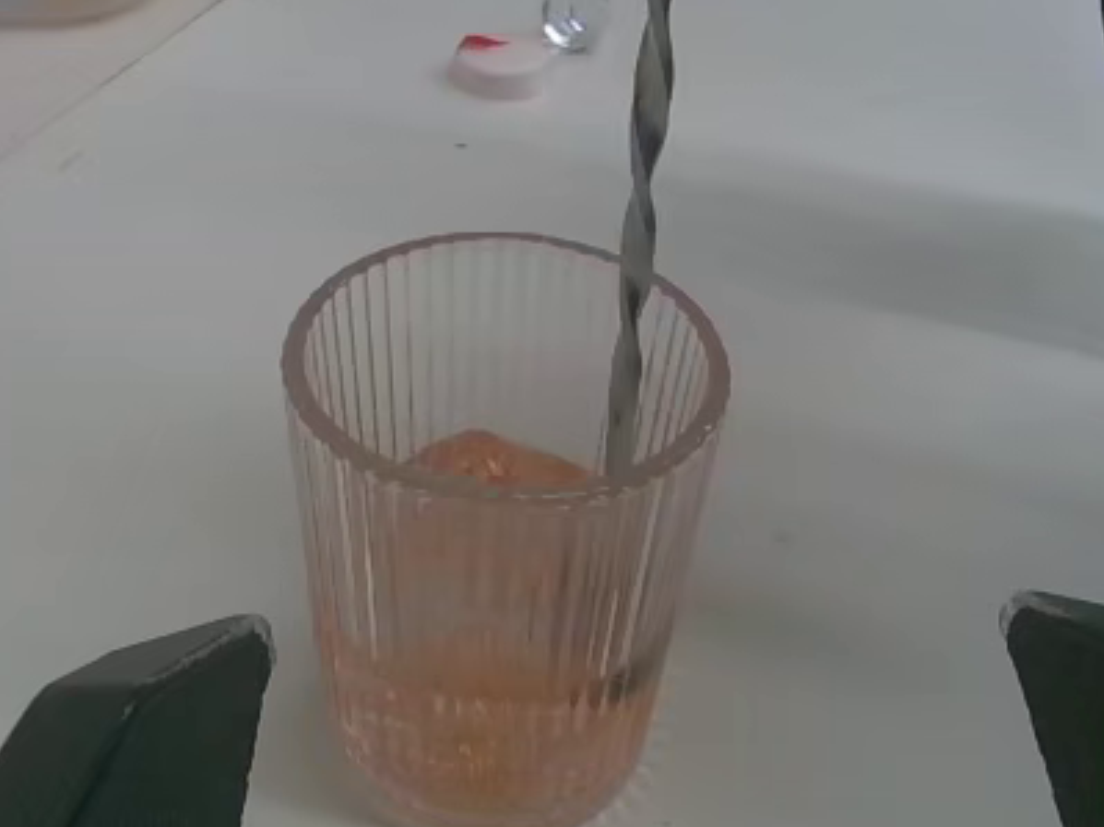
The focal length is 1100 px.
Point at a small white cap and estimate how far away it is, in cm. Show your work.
Location: (496, 64)
Edges: (452, 64), (546, 70)
Span in the image = √((546 - 452)² + (70 - 64)²) = 94 px
Physical span ≈ 3.8 cm
Depth = focal length × physical span / span in the image = 1100 × 3.8 / 94 = 44.5 cm
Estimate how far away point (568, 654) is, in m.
0.180
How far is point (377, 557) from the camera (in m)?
0.167
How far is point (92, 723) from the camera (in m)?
0.072
